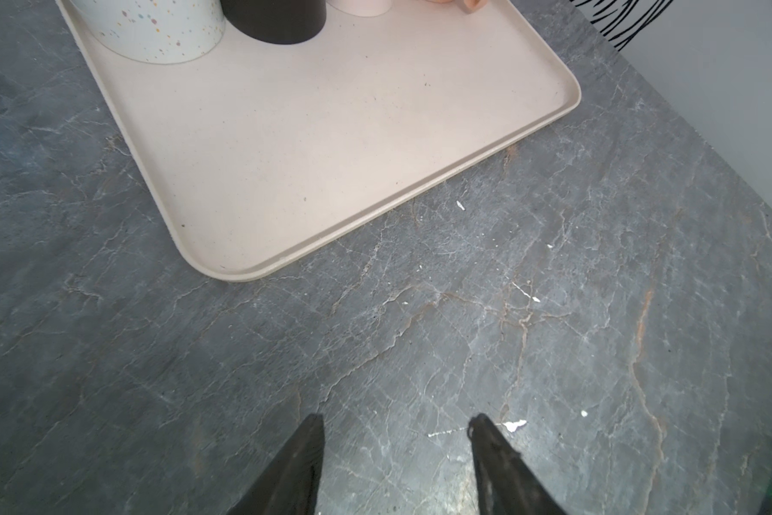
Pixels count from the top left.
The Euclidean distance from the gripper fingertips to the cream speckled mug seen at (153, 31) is 0.27 m.
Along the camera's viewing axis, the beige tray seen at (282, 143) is 0.21 m out.
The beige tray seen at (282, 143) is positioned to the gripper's left.
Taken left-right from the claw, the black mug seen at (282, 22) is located 0.09 m left.
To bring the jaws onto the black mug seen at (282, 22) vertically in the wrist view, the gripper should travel 0.14 m up.
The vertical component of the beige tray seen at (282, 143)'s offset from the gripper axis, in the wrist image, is 0.07 m up.
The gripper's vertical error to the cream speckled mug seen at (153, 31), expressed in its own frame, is 0.13 m up.
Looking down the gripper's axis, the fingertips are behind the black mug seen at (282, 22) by 0.22 m.
